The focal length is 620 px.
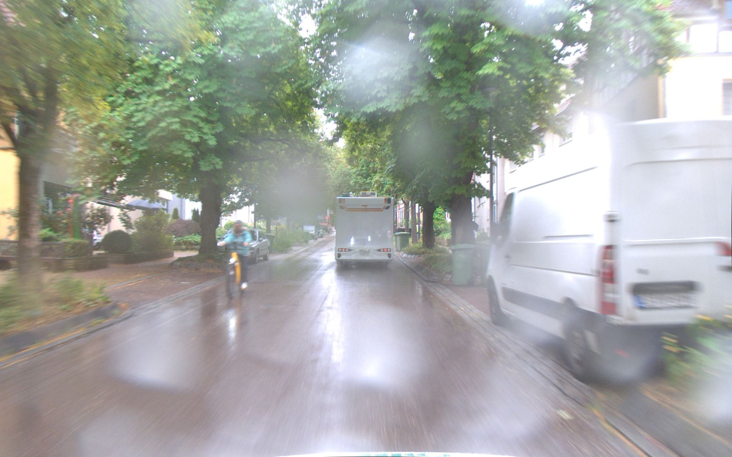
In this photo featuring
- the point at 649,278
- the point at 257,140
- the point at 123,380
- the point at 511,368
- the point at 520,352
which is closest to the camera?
the point at 649,278

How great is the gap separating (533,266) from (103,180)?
45.5 ft

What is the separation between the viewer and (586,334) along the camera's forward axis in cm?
639

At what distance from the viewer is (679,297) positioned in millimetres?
5540

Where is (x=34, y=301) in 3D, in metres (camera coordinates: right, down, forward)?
(-4.83, 1.04, 8.81)

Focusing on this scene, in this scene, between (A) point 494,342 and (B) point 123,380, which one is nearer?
(B) point 123,380

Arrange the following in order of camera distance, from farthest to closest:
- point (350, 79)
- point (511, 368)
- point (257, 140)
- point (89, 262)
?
point (257, 140) > point (89, 262) > point (350, 79) > point (511, 368)

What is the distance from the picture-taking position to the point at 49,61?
9.36m

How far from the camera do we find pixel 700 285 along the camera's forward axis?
5.55m

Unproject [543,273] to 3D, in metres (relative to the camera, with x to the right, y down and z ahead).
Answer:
(2.09, 0.56, 7.49)

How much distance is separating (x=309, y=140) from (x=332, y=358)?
1964 cm

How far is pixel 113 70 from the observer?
12673mm

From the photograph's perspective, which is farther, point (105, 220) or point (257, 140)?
point (105, 220)

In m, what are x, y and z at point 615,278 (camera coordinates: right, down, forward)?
(2.25, 0.47, 5.68)

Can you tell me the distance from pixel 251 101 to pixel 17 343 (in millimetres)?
17059

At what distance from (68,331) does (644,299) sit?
7.38 metres

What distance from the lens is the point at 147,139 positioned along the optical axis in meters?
17.1

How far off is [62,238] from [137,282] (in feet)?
15.8

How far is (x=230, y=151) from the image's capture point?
24990 mm

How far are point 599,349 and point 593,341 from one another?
4.5 inches

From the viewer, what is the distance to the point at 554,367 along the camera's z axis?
277 inches

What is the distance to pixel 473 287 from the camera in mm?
15776

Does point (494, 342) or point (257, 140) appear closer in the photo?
point (494, 342)
